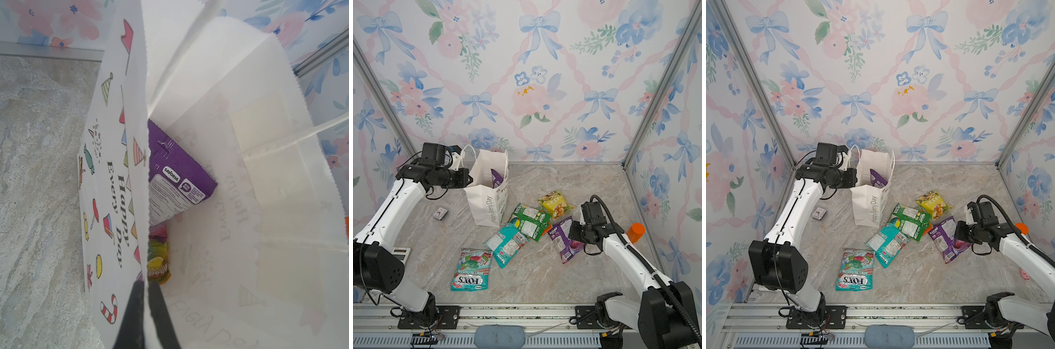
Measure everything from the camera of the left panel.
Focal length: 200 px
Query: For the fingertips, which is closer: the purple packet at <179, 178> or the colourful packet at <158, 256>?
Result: The purple packet
